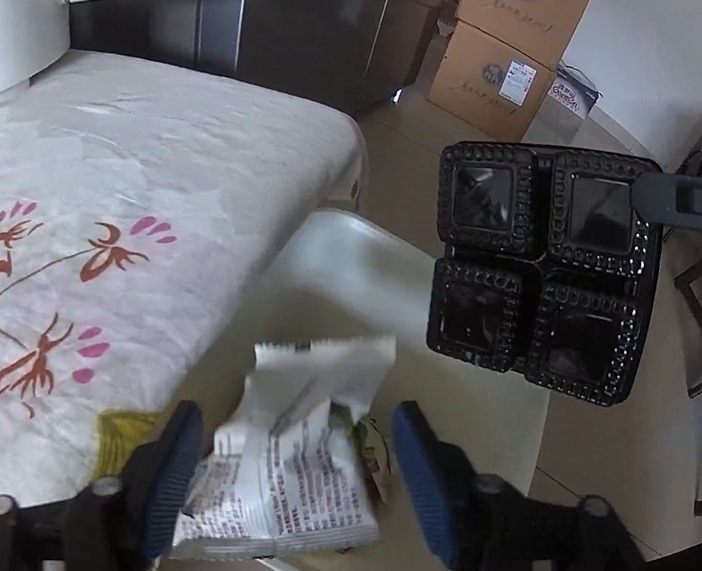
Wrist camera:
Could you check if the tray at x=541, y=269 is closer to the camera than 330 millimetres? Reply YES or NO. YES.
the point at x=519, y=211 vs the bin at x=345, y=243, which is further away The bin at x=345, y=243.
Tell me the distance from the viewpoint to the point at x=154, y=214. 173 millimetres.
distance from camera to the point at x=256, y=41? 392 millimetres.
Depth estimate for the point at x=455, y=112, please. 1105 millimetres.
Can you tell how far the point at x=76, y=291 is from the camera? 136 millimetres.
